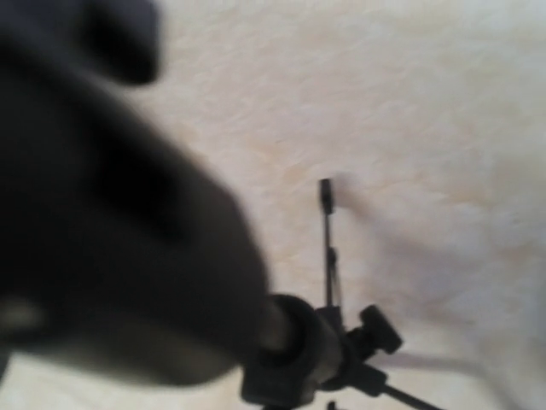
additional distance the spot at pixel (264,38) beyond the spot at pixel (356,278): 10.4 cm.
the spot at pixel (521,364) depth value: 20.3 cm.
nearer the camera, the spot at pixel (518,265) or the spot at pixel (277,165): The spot at pixel (518,265).
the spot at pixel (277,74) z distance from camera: 33.0 cm.
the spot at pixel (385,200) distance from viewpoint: 26.3 cm.
